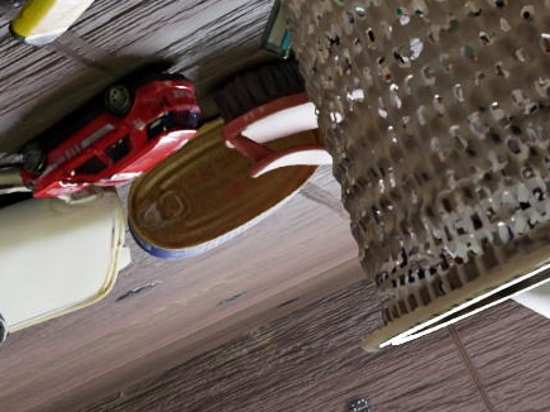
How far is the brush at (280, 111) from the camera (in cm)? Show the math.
Edges: (256, 64), (289, 168)
Real span parallel to the image plane ≈ 7.1 cm
Span in the image = √((289 − 256)² + (168 − 64)²) = 109 px
Focal length ≈ 1160 px
Depth = focal length × real span ÷ span in the image = 1160 × 7.1 ÷ 109 = 75.6 cm
